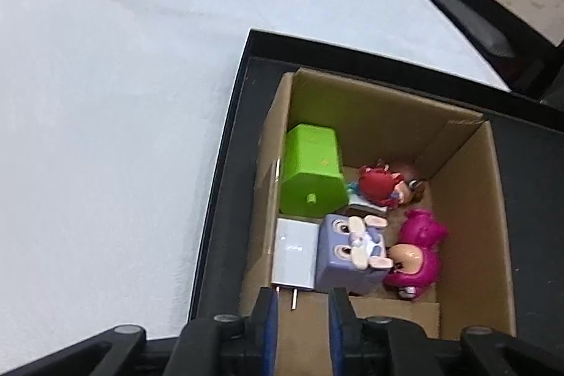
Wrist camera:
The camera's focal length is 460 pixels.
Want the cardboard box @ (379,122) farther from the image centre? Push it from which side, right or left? left
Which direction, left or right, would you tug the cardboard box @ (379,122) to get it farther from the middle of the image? right
